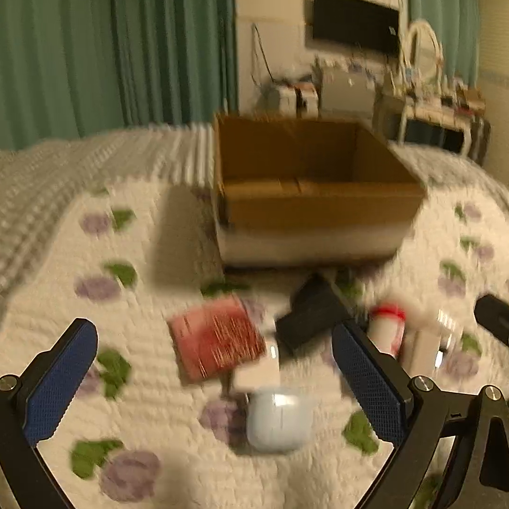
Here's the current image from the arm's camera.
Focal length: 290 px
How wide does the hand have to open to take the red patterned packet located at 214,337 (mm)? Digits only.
67

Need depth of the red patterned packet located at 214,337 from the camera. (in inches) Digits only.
9.1

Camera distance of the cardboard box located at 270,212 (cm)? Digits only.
24.0

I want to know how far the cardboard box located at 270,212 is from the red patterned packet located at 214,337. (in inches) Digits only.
4.5

